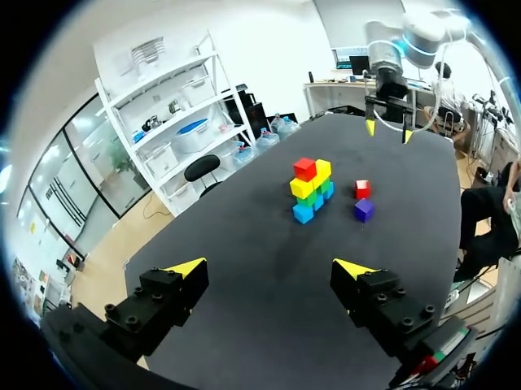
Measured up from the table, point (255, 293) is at 0.0 centimetres.
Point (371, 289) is 20.3 centimetres above the table.
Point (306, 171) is 11.2 centimetres above the table.
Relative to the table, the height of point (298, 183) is 8.9 centimetres.
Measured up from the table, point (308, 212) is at 2.5 centimetres.
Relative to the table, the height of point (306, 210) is 3.1 centimetres.
